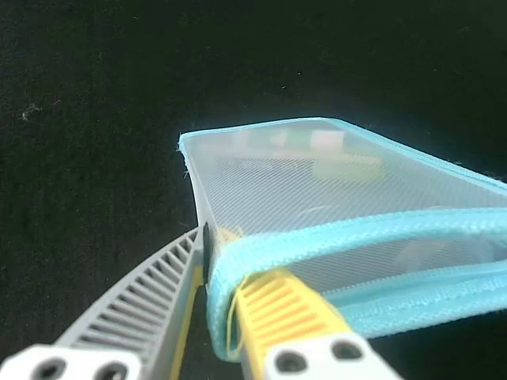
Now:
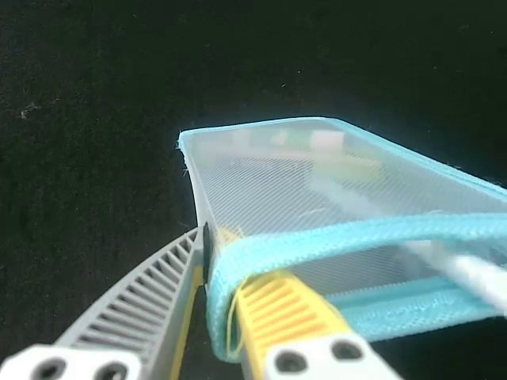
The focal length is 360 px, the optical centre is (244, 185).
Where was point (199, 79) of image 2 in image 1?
[199, 81]
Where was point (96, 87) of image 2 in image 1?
[97, 89]
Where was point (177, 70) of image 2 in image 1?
[178, 71]
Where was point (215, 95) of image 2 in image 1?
[216, 96]
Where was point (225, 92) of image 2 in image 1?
[225, 93]
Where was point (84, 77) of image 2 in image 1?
[85, 78]
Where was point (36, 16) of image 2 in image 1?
[38, 18]
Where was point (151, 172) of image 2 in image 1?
[152, 174]
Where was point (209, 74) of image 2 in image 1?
[209, 76]
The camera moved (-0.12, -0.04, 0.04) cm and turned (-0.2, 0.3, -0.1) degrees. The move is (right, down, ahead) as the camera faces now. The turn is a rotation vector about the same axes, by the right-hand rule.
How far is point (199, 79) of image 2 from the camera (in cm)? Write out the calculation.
Same point in image 1: (199, 81)
Lens distortion: small
Without the rotation = (199, 81) rotated by (0.2, -0.3, 0.1) degrees = (197, 79)
Disparity in x = 197 - 199 = -2 px, too small to triangulate
Estimated depth ≈ 35.3 cm
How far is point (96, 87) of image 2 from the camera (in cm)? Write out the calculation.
Same point in image 1: (97, 89)
Lens distortion: small
Without the rotation = (97, 89) rotated by (0.2, -0.3, 0.1) degrees = (95, 87)
Disparity in x = 95 - 96 = -1 px, too small to triangulate
Estimated depth ≈ 35.4 cm
